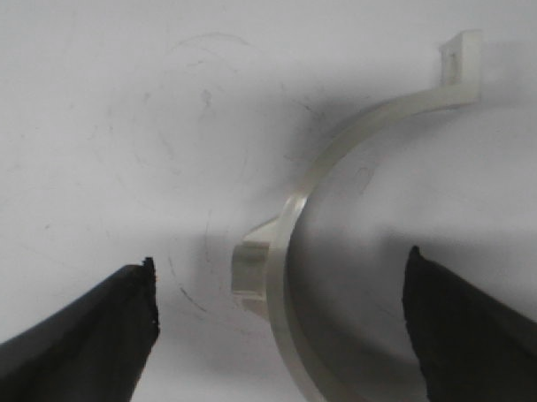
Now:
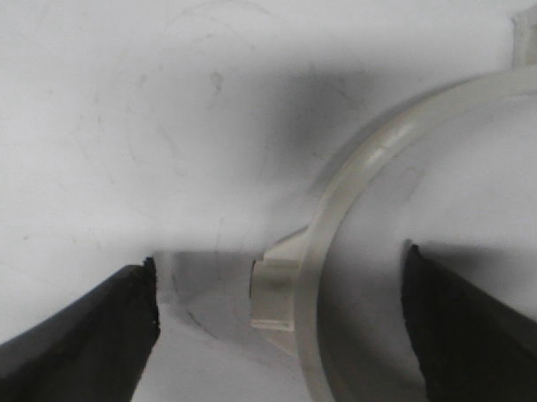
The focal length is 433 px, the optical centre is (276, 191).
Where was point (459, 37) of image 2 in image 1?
[399, 63]
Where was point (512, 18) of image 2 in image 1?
[439, 48]
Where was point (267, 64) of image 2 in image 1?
[247, 85]
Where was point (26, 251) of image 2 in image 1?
[48, 238]
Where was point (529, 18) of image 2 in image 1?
[451, 48]
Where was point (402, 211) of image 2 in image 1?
[357, 203]
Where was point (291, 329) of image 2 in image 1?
[264, 298]
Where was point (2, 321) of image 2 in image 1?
[25, 298]
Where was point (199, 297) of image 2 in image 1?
[191, 276]
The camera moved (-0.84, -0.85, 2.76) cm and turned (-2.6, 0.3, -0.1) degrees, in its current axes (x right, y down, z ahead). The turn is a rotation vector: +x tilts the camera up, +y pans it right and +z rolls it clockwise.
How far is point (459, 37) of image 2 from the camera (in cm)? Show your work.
Same point in image 1: (399, 63)
Lens distortion: small
Without the rotation = (399, 63) rotated by (2.6, -0.3, 0.1) degrees = (399, 42)
Disparity in x = 399 - 459 = -60 px
Pixels from centre = 399 - 276 = 123 px
Depth = (focal length × move right - pixels from centre × move ahead) / disparity = (433 × (-0.84) - 123 × 2.76) / (-60) = (-363.72 - 339.48) / (-60) = -703.2 / (-60) = 11.7 cm
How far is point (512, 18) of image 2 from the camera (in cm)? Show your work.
Same point in image 1: (439, 48)
Lens distortion: small
Without the rotation = (439, 48) rotated by (2.6, -0.3, 0.1) degrees = (439, 26)
Disparity in x = 439 - 512 = -73 px
Pixels from centre = 439 - 276 = 163 px
Depth = (focal length × move right - pixels from centre × move ahead) / disparity = (433 × (-0.84) - 163 × 2.76) / (-73) = (-363.72 - 449.88) / (-73) = -813.6 / (-73) = 11.1 cm
